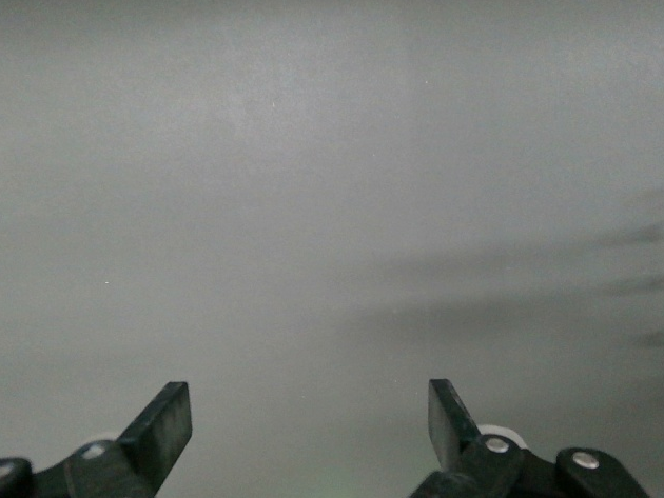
Does the spot at [141, 135] fall at a range of less than 22 centimetres from the camera?
Options: Yes | No

No

How far away from the viewer does the spot at [585, 414] sit?
Options: 186.2 centimetres | 57.1 centimetres | 103.1 centimetres | 31.6 centimetres

57.1 centimetres

Would you say the spot at [601, 133] lies more than 90 centimetres from where the camera is?
Options: No | Yes

No

depth from camera for the spot at [118, 111]
Options: 33.4 centimetres | 52.1 centimetres

52.1 centimetres

What's the depth of the spot at [389, 148] in this frame?
Options: 51.2 centimetres | 29.3 centimetres

51.2 centimetres

How far is the spot at [389, 148] to the spot at [17, 223]?
Options: 83.7 centimetres | 51.4 centimetres | 222.3 centimetres | 136.4 centimetres

51.4 centimetres

Report the depth value at the spot at [600, 426].
Options: 95.2 centimetres | 57.3 centimetres

57.3 centimetres

Along the viewing direction, how far away is the spot at [17, 223]?
Options: 56.0 centimetres | 94.3 centimetres

56.0 centimetres

